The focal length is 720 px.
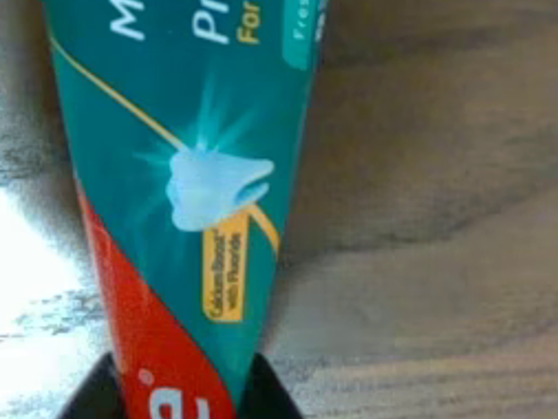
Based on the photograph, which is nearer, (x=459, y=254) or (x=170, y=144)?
(x=170, y=144)

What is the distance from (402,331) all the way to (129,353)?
0.04 meters

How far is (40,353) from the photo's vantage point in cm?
9.8

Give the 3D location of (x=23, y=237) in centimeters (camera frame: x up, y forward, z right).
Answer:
(-0.4, 8.8, -3.3)

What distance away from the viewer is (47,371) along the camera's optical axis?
10.0 centimetres

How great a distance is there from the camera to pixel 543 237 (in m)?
0.10

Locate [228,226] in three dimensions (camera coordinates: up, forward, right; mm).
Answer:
(-2, 70, -5)

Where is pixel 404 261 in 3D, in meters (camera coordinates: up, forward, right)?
(-0.007, 0.097, 0.016)

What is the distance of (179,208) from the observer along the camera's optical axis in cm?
6.8

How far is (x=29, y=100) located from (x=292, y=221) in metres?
0.04

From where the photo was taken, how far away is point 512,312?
0.341 feet

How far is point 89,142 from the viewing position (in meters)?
0.07

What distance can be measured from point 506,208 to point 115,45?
0.06 meters

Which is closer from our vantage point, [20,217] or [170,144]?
[170,144]

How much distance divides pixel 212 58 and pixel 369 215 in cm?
3.7

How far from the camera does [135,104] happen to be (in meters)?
0.06

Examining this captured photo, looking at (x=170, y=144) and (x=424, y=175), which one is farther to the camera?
(x=424, y=175)

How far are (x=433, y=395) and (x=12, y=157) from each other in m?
0.07

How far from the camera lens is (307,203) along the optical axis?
0.09 meters

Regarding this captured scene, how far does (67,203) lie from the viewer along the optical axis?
0.09 m

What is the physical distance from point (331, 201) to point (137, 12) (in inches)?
1.56
